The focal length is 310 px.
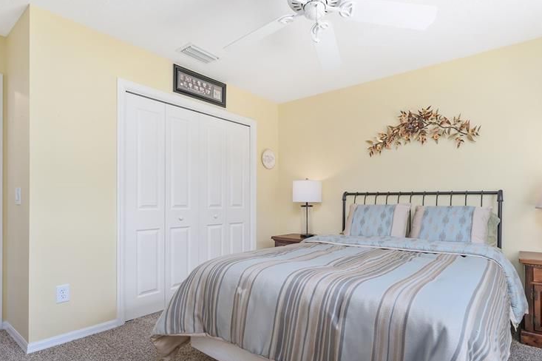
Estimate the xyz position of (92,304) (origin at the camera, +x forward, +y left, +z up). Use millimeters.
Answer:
(2586, 1415, -1000)

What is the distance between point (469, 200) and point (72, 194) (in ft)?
11.1

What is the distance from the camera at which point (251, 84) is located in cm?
384

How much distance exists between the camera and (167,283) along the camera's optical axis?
3149 millimetres

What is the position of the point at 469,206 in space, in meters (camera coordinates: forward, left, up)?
(2.61, -1.76, -0.23)

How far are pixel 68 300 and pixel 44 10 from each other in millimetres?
2138

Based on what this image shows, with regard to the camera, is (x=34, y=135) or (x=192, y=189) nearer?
(x=34, y=135)

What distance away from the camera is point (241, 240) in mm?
3931

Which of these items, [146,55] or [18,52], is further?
[146,55]

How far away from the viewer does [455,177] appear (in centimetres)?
287

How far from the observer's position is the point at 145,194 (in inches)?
119

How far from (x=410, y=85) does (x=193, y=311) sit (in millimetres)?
2958

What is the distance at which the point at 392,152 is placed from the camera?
3.32 metres

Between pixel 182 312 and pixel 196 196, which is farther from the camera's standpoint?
pixel 196 196

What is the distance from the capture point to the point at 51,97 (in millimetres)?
2521

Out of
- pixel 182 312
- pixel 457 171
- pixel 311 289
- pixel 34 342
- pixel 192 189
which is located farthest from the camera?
pixel 192 189

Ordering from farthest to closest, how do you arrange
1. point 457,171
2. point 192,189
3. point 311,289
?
point 192,189, point 457,171, point 311,289

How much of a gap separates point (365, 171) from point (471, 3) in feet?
5.92

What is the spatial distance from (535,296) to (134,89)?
3.64 metres

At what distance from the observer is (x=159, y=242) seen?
3.11 meters

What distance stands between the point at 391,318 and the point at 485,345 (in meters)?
0.30

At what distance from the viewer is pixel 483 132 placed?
2759 mm

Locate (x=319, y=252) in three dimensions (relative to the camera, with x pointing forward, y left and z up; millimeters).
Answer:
(2089, -340, -496)
